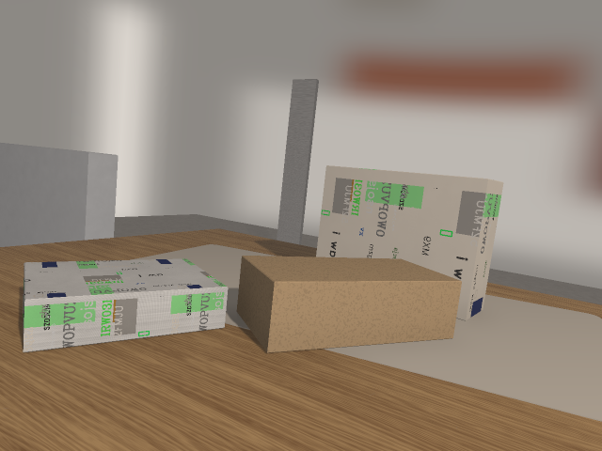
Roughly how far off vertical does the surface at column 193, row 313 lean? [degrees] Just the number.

0

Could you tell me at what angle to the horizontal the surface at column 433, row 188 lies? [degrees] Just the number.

90

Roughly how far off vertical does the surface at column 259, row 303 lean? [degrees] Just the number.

0

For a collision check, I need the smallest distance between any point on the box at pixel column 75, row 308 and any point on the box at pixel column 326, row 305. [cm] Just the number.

2

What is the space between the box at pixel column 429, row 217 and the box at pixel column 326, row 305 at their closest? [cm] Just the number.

3

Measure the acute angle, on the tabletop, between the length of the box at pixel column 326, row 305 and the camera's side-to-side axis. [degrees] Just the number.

23

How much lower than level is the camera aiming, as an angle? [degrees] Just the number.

7

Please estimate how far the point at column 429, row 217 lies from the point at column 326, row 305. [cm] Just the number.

23

